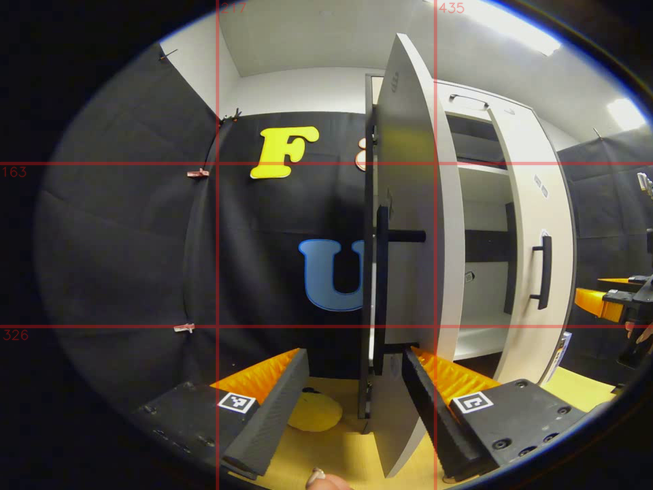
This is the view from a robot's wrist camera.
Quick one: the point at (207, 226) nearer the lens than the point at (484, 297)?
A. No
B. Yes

A

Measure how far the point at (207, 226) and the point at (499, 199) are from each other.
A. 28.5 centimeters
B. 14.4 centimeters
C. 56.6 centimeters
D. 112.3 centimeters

D

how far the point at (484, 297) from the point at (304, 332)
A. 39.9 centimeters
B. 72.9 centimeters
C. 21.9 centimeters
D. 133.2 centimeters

B

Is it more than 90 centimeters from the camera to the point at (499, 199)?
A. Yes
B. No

B

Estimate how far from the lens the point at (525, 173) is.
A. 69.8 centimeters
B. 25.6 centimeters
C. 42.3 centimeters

B

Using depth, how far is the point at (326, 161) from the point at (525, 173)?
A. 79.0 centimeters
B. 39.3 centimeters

A

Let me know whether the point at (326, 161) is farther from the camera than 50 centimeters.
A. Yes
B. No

A

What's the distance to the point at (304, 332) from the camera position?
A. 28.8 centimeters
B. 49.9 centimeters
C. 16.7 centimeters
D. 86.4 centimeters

D

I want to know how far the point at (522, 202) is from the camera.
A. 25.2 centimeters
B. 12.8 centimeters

A

